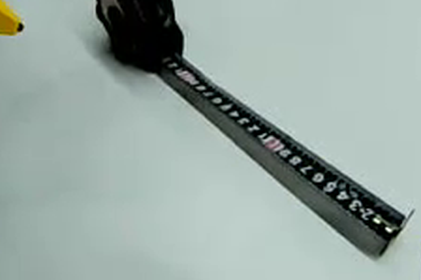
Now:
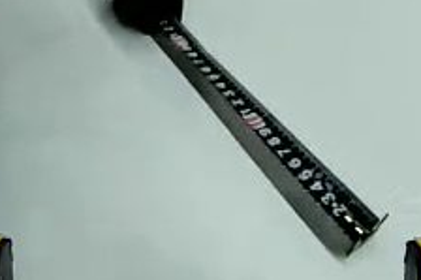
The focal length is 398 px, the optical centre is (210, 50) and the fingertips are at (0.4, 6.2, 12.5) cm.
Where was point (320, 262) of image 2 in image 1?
[351, 264]
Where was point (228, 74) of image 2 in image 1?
[239, 103]
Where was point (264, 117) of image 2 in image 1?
[281, 139]
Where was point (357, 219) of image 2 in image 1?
[386, 219]
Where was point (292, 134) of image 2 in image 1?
[311, 152]
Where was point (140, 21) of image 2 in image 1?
[142, 60]
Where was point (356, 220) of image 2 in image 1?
[385, 221]
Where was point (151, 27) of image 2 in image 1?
[154, 65]
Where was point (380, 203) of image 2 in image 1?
[404, 203]
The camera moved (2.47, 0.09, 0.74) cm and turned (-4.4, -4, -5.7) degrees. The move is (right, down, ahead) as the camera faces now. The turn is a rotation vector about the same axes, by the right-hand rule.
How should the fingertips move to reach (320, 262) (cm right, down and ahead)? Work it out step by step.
Same point in image 1: (351, 264)
Lens distortion: too large to triangulate
Estimated depth ≈ 18.4 cm
Right of the camera ≈ 5.8 cm
Down from the camera ≈ 11.2 cm
From the fingertips = (right, down, depth) - fingertips = (5.8, 11.2, 18.4) - (0.4, 6.2, 12.5) = (5.4, 5.0, 5.9) cm
Would closing now pinch that exact spot? no
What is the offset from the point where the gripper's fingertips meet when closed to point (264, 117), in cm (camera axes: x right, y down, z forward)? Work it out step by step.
Same point in image 1: (281, 139)
Lens distortion: small
Without the rotation = (281, 139) rotated by (4.4, 4, 5.7) degrees = (301, 116)
Disparity in x = 301 - 264 = 37 px
Pixels from centre = 301 - 210 = 91 px
Depth = (focal length · move right - pixels from centre · move ahead) / disparity = (398 · 2.47 - 91 · 0.74) / 37 = (983.06 - 67.34) / 37 = 915.72 / 37 = 24.7 cm
Right of the camera = (x - centre x) · depth / focal length = (264 - 210) · 24.7 / 398 = 3.4 cm
Down from the camera = (y - centre y) · depth / focal length = (117 - 50) · 24.7 / 398 = 4.2 cm
From the fingertips = (right, down, depth) - fingertips = (3.4, 4.2, 24.7) - (0.4, 6.2, 12.5) = (3.0, -2.0, 12.2) cm
Would closing now pinch that exact spot? no
